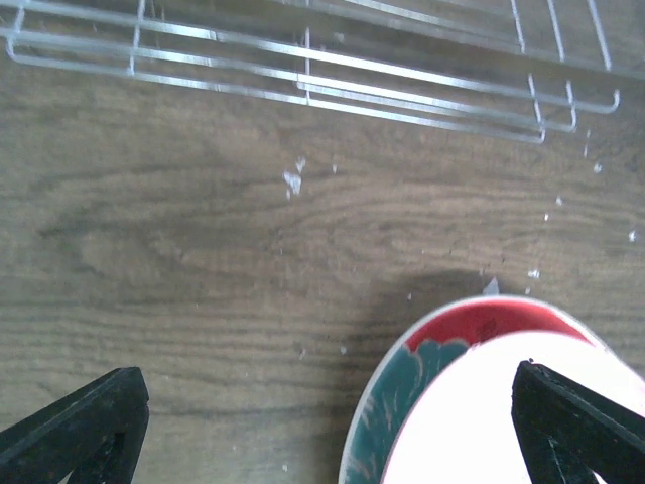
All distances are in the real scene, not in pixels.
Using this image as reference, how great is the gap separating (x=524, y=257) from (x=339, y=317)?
159 mm

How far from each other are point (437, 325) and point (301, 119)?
0.172m

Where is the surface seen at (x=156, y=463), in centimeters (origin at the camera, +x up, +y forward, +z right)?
(-11.4, 20.5, -8.9)

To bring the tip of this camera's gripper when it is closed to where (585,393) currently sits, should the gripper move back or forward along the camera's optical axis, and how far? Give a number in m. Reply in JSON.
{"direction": "back", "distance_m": 0.021}

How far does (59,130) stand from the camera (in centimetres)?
24.1

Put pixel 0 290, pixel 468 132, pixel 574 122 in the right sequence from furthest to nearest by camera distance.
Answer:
pixel 574 122
pixel 468 132
pixel 0 290

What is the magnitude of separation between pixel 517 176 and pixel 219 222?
0.243 metres

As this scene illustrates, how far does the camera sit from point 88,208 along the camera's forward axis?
0.762ft

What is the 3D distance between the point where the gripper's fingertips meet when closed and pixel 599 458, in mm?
54

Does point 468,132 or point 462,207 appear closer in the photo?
point 462,207

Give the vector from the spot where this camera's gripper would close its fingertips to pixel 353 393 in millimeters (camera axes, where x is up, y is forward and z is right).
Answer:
(-56, 146, 16)

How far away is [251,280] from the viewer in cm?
24.5

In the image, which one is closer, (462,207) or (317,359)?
(317,359)

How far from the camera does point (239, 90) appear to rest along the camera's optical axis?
0.282 meters

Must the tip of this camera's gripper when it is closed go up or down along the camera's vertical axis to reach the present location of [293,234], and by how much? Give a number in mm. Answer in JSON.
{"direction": "up", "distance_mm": 42}

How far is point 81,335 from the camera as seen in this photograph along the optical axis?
0.213m

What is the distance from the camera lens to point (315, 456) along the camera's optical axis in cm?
22.6

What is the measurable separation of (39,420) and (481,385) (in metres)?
0.205

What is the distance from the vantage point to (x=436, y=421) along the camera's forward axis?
20.2cm

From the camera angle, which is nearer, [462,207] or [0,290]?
[0,290]

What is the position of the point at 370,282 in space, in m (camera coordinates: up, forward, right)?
(-0.025, 0.265, 0.029)

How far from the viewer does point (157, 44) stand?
0.904 feet

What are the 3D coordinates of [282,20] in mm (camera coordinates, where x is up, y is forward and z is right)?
(178, 311, -35)

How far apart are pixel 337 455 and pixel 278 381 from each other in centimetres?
5.4

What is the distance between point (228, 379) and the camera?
0.739ft

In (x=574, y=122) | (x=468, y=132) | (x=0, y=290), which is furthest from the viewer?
(x=574, y=122)

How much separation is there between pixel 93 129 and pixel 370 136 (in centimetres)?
18.8
